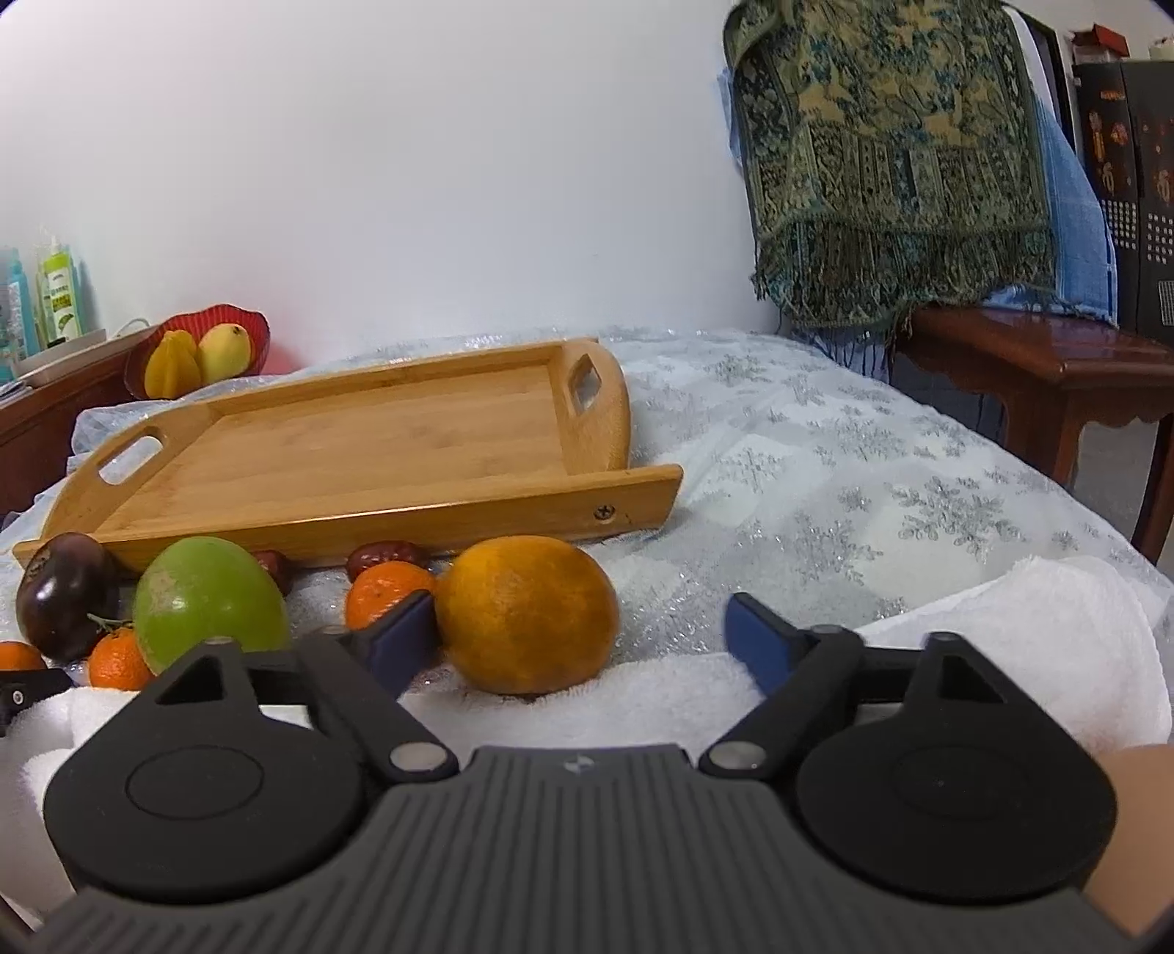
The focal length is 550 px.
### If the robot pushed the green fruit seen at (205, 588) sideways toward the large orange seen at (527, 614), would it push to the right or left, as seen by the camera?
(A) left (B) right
(B) right

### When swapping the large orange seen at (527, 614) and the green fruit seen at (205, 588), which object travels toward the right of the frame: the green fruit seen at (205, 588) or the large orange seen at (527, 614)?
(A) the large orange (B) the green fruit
(B) the green fruit

